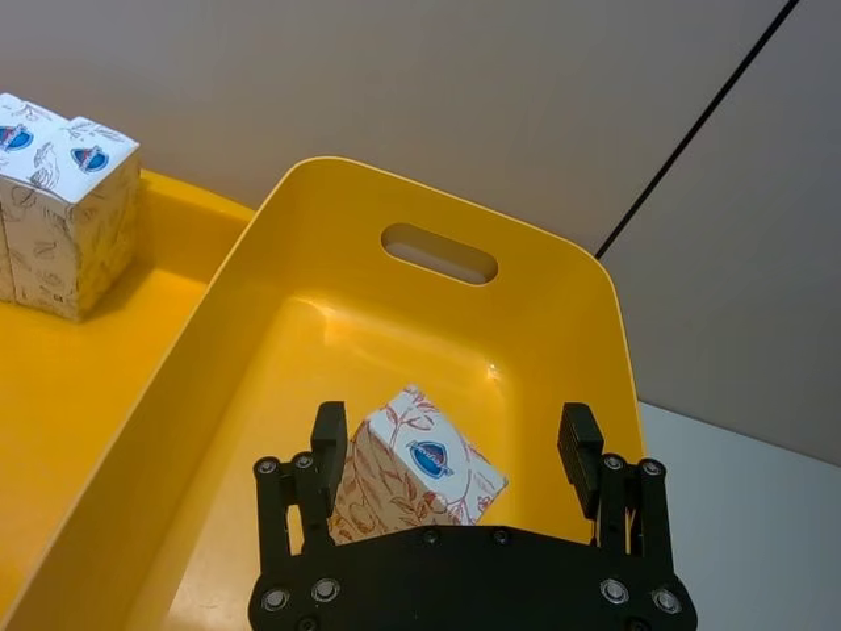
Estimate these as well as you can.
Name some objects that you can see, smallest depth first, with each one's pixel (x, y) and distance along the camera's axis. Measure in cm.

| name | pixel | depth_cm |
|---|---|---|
| white patterned box | [406, 466] | 20.9 |
| white patterned box | [68, 201] | 24.0 |
| yellow plastic bin | [66, 388] | 28.5 |
| yellow plastic bin | [356, 284] | 36.7 |

